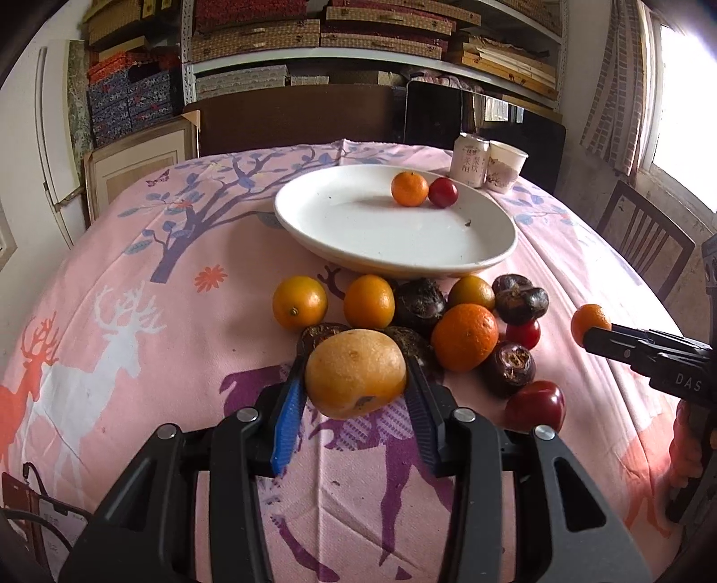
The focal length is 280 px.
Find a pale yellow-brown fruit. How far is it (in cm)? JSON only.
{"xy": [356, 372], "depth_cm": 9.8}
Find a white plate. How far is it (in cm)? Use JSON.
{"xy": [359, 233], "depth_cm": 27.0}
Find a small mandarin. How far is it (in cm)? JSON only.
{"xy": [409, 189], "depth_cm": 30.3}
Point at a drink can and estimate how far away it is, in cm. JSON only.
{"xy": [469, 161], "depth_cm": 39.2}
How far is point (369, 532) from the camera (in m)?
0.098
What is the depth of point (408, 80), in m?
0.993
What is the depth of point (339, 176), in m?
0.345
